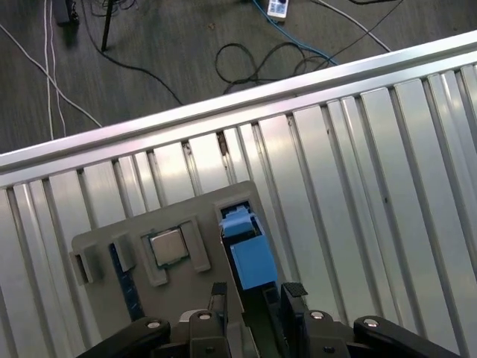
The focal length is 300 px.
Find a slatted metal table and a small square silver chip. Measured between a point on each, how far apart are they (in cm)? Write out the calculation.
Slatted metal table: pixel (358, 186), depth ≈ 33.0 cm
Small square silver chip: pixel (168, 246), depth ≈ 30.6 cm
Gap across the image ≈ 21.6 cm
Depth gap = 33.0 − 30.6 = 2.4 cm
Distance = √(gap across the image² + depth gap²) = √(21.6² + 2.4²) = 21.7 cm
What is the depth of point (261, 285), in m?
0.169
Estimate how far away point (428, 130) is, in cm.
33.1
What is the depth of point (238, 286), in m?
0.169
